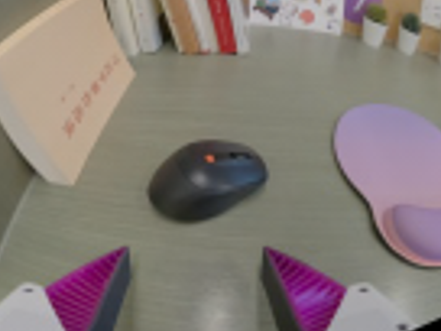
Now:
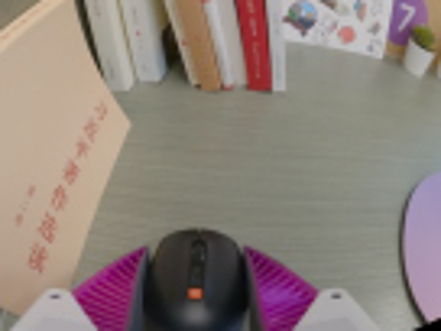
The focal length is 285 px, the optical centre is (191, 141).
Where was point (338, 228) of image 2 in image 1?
[276, 127]
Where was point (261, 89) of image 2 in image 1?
[228, 52]
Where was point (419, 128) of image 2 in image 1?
[364, 77]
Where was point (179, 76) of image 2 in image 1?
[171, 47]
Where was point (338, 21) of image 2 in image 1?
[299, 6]
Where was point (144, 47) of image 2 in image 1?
[145, 25]
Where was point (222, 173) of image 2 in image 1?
[194, 97]
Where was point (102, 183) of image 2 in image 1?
[113, 103]
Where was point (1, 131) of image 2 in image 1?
[60, 48]
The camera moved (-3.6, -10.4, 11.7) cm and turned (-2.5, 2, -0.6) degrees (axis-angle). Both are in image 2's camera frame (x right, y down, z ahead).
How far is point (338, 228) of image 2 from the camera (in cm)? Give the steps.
Same point in image 1: (276, 127)
Lens distortion: too large to triangulate
Depth ≈ 21.0 cm
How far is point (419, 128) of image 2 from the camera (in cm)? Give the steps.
Same point in image 1: (364, 77)
Lens distortion: too large to triangulate
Depth ≈ 29.5 cm
